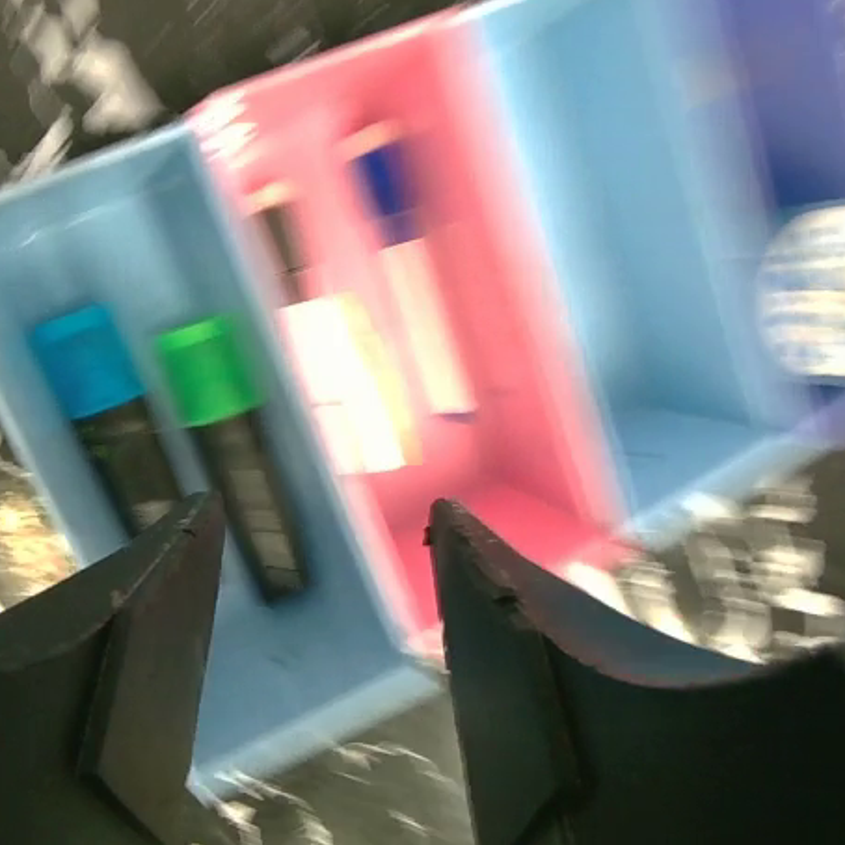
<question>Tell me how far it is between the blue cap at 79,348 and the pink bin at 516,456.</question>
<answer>16.0 centimetres.</answer>
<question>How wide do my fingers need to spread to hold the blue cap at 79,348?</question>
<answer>2.5 centimetres.</answer>
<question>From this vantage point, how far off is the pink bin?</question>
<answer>27.3 centimetres.</answer>
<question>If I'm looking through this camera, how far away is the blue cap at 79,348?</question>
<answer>22.7 centimetres.</answer>
